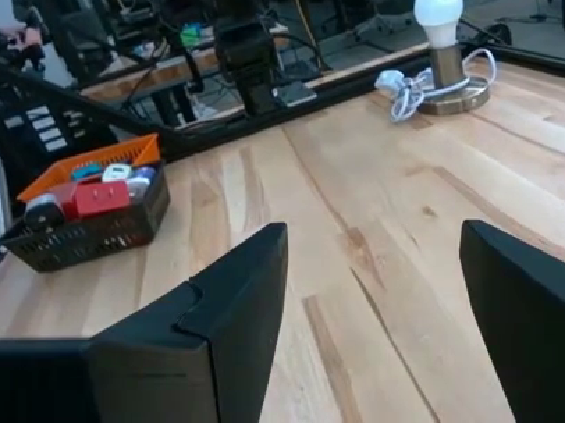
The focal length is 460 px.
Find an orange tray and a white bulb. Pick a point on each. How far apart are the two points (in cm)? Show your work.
Orange tray: at (138, 152), depth: about 62.1 cm
White bulb: at (437, 0), depth: about 57.4 cm
Difference across the image: about 44.2 cm
Depth difference = 62.1 - 57.4 = 4.7 cm
Straight-line distance = sqrt(difference across the image^2 + depth difference^2) = sqrt(44.2^2 + 4.7^2) = 44.4 cm
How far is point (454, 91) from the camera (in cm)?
58.8
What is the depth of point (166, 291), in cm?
39.3
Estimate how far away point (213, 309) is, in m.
0.066
